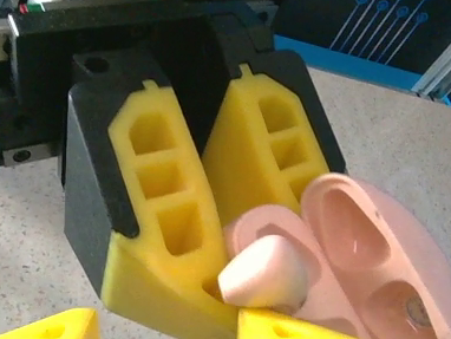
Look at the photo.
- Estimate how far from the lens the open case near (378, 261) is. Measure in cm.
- Approx. 9.6 cm
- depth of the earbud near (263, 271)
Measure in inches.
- Approx. 3.3 in
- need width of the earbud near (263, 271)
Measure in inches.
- Approx. 0.6 in
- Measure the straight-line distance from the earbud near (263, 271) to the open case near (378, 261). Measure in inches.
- Approx. 1.1 in
